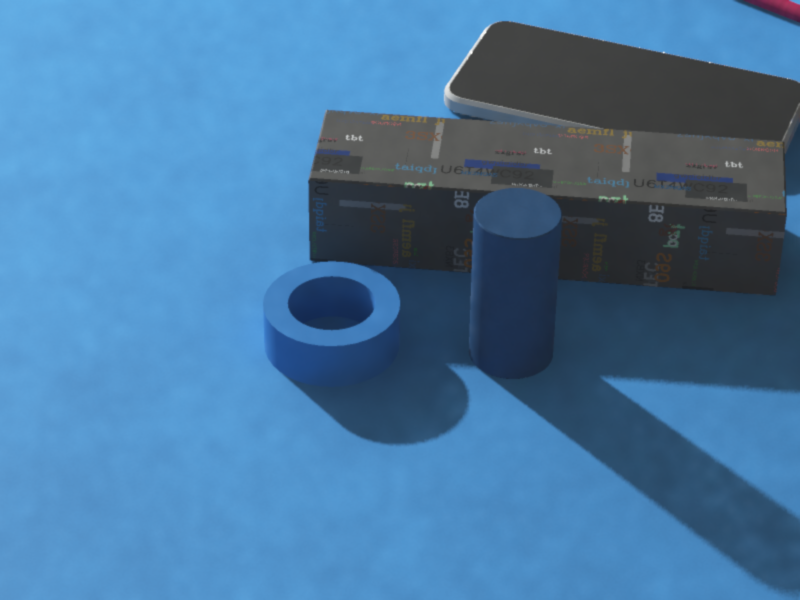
[INFO] Euclidean the box located at <596, 181>–the phone located at <616, 87> (cm): 12
[INFO] point-to-point distance the cylinder located at <514, 282>–the spot at pixel <663, 250> (cm): 9
[INFO] the spot at pixel <647, 357> camera range (cm): 85
[INFO] the box located at <596, 181> depth (cm): 87
[INFO] sensor-to-phone located at <616, 87> distance (cm): 98
[INFO] closer: the spot at pixel <663, 250> or the spot at pixel <139, 597>: spot at pixel <139, 597>
[INFO] depth reading for the cylinder located at <514, 282> (cm): 81
